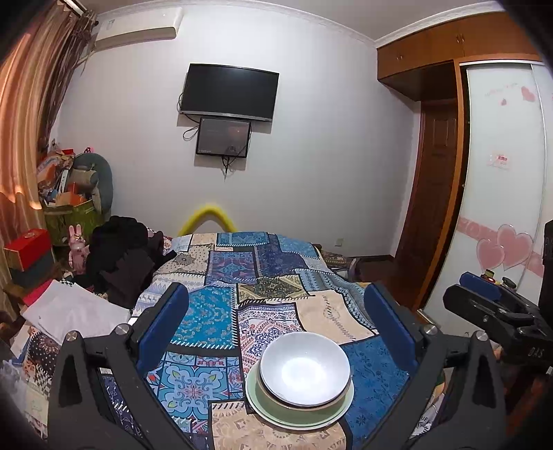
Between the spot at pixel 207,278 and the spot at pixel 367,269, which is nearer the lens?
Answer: the spot at pixel 207,278
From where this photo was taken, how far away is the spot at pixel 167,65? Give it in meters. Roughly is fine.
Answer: about 1.2m
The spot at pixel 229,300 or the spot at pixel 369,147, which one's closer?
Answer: the spot at pixel 229,300
